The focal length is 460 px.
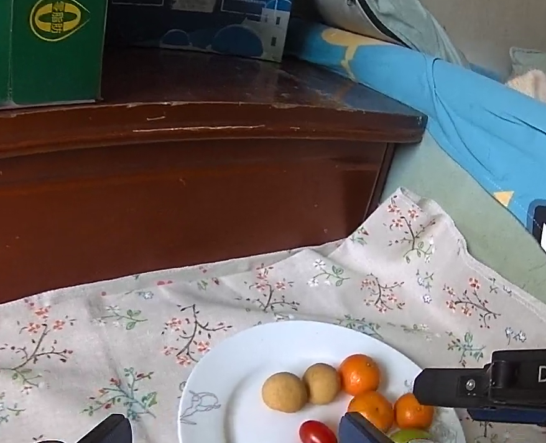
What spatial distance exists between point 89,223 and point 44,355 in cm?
10.5

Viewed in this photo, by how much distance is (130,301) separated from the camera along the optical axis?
35.5 cm

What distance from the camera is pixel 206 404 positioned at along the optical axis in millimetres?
279

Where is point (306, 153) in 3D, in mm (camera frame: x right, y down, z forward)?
(29, -60, 407)

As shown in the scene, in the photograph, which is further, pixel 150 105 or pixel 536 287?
pixel 536 287

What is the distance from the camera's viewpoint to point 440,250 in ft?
1.39

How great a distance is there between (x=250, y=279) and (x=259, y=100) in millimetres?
168

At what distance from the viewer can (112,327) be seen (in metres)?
0.33

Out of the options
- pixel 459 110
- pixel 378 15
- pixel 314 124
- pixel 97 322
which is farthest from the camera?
pixel 378 15

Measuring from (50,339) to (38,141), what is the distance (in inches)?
5.79

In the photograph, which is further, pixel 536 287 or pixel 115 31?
pixel 115 31

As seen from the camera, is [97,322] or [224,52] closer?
[97,322]

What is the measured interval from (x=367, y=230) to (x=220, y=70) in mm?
216

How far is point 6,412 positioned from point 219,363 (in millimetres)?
154

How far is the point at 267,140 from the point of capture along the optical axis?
0.38m

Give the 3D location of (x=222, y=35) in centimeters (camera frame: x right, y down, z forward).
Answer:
(-5.6, -23.0, 53.4)

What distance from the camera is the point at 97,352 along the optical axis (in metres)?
0.31

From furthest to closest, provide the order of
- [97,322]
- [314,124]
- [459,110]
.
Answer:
[459,110] > [314,124] > [97,322]

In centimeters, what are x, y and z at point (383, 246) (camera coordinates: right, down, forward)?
(11.2, 2.3, 46.3)

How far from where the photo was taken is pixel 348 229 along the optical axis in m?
0.49

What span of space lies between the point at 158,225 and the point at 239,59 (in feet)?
0.83

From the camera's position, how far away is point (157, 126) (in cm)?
30.8

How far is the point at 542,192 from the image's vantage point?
0.34 metres
